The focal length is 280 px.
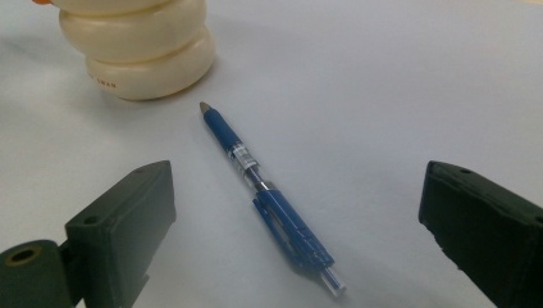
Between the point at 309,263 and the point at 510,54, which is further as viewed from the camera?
the point at 510,54

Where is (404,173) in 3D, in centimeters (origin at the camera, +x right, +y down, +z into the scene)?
(7.5, 1.1, 15.7)

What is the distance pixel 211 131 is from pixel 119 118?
0.243 ft

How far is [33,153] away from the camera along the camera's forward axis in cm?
18.6

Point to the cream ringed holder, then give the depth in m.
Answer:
(145, 53), 0.185 m

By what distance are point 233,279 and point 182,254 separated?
1.11 inches

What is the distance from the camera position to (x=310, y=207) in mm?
146

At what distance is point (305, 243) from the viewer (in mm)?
123

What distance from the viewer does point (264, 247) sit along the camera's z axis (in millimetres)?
134

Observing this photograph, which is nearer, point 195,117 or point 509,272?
point 509,272

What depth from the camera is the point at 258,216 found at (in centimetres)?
14.4

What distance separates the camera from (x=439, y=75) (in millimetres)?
215

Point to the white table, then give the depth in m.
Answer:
[398, 96], 0.201 m

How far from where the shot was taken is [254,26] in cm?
29.1

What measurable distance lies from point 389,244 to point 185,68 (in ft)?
0.579

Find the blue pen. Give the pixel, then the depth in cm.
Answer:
[269, 198], 14.0 cm

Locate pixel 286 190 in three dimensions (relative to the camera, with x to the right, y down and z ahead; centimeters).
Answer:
(0.8, 2.0, 15.4)

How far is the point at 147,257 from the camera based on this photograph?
0.074 meters

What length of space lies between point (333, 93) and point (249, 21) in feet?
0.499

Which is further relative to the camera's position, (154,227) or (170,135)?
(170,135)
